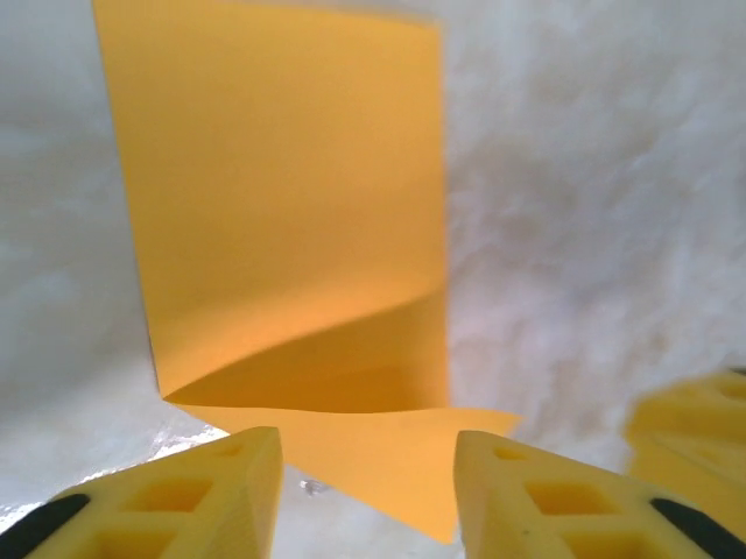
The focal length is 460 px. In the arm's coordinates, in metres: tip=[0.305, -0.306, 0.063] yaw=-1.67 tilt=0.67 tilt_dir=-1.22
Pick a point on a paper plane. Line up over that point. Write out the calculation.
Paper plane: at (293, 210)
Going straight down, the gripper lands at: (271, 376)
Offset right in the picture: about 0.008 m
Offset up in the picture: about 0.048 m
Picture right, in the arm's axes = (cos(yaw), sin(yaw)) = (cos(-1.67), sin(-1.67)) = (-0.099, -0.995)
Picture up, in the arm's axes = (-sin(yaw), cos(yaw)) = (0.995, -0.099)
Move = offset right * picture right + offset up * picture up = 0.008 * (-0.099, -0.995) + 0.048 * (0.995, -0.099) = (0.047, -0.013) m
Goal = tip + move = (0.305, -0.306) + (0.047, -0.013) = (0.352, -0.319) m
Length of the move = sqrt(0.047^2 + (-0.013)^2) = 0.049 m
Already lined up (within 0.02 m)? 0.049 >= 0.02, so no
